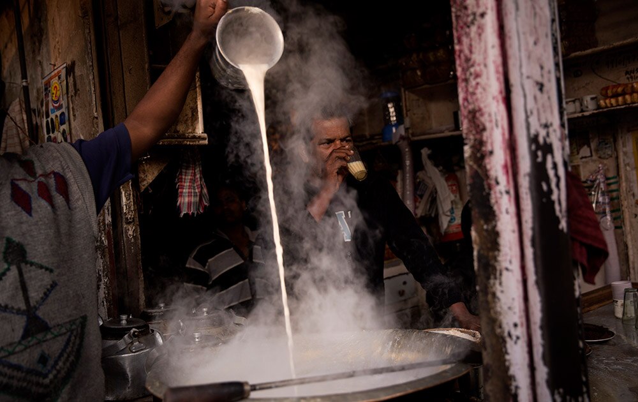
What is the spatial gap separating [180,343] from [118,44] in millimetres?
1715

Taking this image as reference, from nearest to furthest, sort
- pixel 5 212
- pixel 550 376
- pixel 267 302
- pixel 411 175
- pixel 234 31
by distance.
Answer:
pixel 550 376 < pixel 5 212 < pixel 234 31 < pixel 267 302 < pixel 411 175

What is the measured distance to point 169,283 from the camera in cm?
401

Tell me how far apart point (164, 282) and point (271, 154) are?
146cm

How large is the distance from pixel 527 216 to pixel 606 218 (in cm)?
371

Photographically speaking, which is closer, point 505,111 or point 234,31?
point 505,111

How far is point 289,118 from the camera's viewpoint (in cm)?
341

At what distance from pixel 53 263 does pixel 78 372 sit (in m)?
0.30

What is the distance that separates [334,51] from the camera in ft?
15.2

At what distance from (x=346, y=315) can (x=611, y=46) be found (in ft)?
9.57

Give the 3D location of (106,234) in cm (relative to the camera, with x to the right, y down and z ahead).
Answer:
(-111, 17, 254)

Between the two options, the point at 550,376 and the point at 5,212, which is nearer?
the point at 550,376

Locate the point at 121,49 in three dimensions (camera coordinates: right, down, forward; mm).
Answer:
(-1041, -799, 2576)

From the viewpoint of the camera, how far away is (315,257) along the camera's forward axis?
2.74m

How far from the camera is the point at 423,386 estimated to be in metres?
1.00

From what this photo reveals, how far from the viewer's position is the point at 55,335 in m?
1.26

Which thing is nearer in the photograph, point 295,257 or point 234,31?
point 234,31

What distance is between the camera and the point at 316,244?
109 inches

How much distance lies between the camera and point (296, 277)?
2.70 meters

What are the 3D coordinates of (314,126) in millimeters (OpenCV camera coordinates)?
(-24, -424, 2787)

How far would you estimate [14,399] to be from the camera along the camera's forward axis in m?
1.20

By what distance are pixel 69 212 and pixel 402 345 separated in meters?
1.06

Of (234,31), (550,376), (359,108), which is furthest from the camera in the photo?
(359,108)
